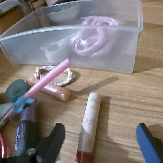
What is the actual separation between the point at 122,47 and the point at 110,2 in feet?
0.520

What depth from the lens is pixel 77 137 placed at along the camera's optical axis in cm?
13.0

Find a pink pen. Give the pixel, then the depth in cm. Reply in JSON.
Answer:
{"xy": [48, 78], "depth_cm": 14.3}

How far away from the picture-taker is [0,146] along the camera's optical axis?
13.9cm

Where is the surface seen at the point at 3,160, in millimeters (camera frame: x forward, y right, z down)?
(65, -57, 52)

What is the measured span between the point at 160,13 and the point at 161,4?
0.106 ft

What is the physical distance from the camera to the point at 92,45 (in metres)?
0.163

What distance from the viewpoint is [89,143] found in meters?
0.113

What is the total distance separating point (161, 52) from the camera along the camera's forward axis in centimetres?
19.6

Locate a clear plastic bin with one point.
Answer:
(131,17)

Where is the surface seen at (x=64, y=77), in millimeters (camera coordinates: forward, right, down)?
(199, -27, -6)

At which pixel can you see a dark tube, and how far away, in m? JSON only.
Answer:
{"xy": [25, 128], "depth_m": 0.125}

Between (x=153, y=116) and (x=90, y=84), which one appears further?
(x=90, y=84)

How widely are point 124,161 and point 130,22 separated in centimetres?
26.8

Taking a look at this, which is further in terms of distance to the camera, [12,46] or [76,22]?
[76,22]

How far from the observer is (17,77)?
0.772 feet

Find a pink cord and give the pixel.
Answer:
(92,38)

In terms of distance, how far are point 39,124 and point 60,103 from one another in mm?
39

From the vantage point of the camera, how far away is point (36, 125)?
0.140 metres

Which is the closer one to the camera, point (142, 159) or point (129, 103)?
point (142, 159)

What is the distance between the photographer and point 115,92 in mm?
160
